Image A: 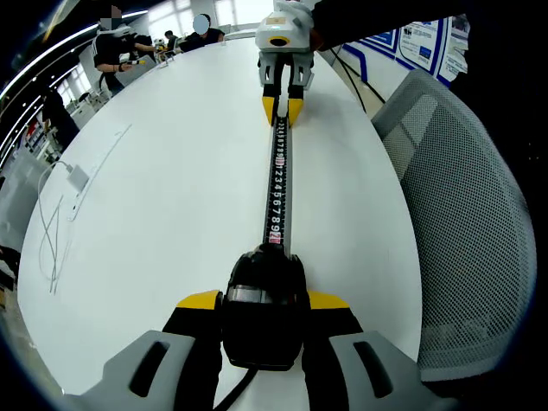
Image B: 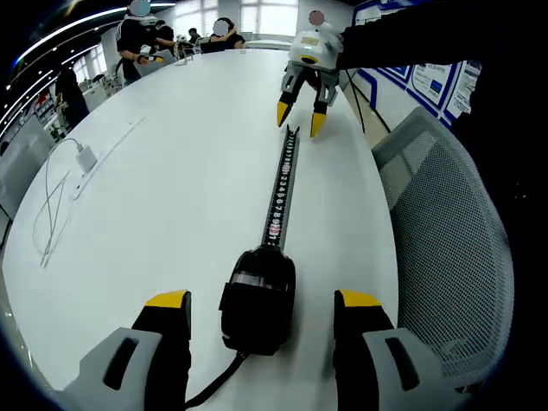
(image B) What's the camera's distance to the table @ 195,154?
29.1 cm
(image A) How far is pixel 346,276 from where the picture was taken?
16.4 cm
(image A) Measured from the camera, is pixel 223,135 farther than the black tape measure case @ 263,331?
yes
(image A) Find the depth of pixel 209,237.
18.9 cm
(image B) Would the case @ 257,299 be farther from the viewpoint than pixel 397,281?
no
